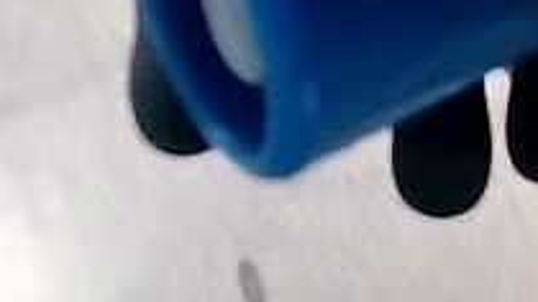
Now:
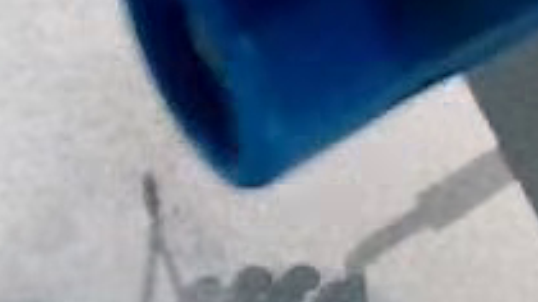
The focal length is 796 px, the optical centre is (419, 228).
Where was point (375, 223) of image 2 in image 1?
out of view
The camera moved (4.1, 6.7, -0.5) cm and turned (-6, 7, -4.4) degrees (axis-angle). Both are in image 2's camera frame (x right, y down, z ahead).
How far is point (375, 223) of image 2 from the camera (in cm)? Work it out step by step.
In image 1: out of view, so can't triangulate
Depth by eye ≈ 44.8 cm
